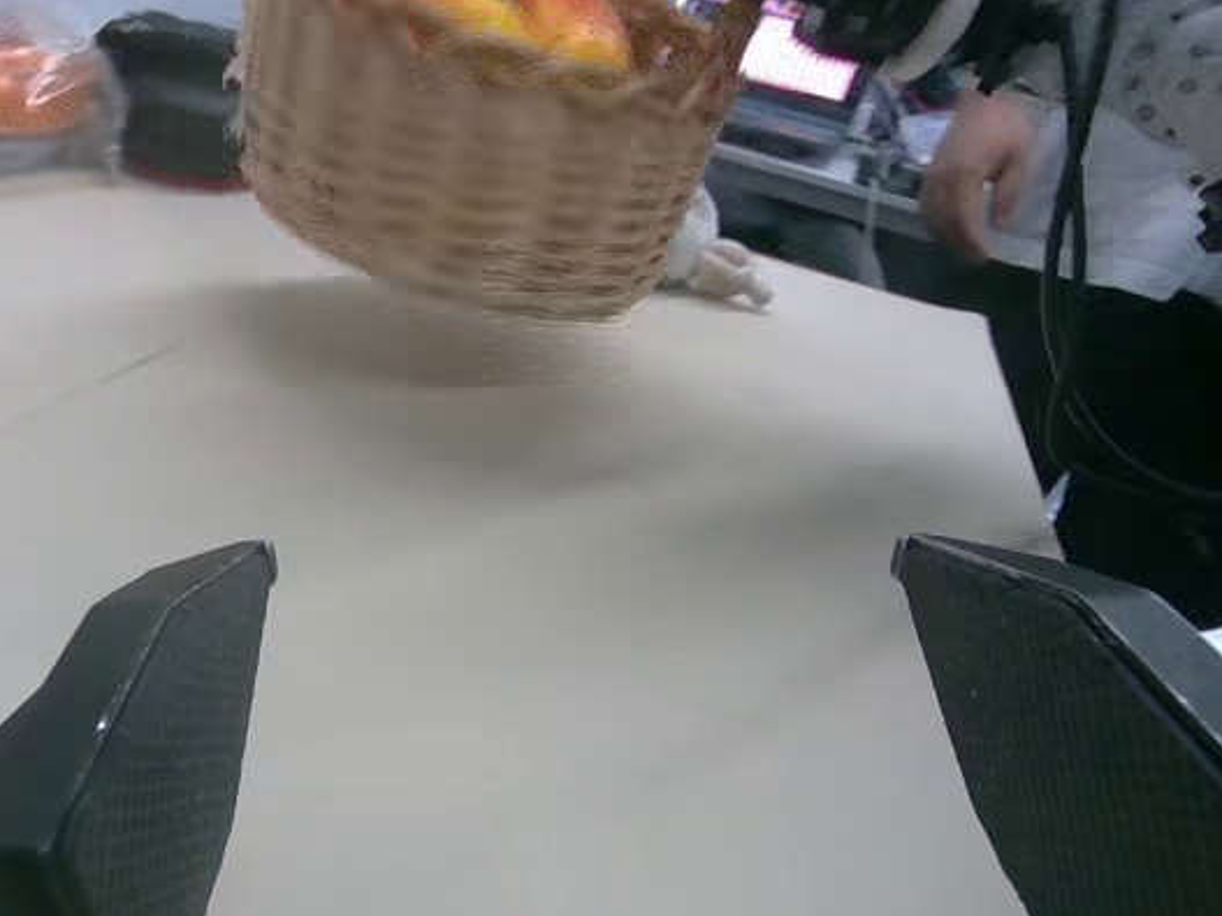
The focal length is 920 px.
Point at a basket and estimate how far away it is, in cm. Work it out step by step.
Position in the image: (485, 172)
Edges: (243, 68), (703, 170)
Size in the image = sqrt((703 - 243)^2 + (170 - 68)^2) = 471 px
True size: about 17.5 cm
Distance from the camera = focal length * true size / size in the image = 920 * 17.5 / 471 = 34.2 cm
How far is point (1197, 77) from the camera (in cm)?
30.6
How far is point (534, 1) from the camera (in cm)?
38.6
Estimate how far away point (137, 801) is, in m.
0.07
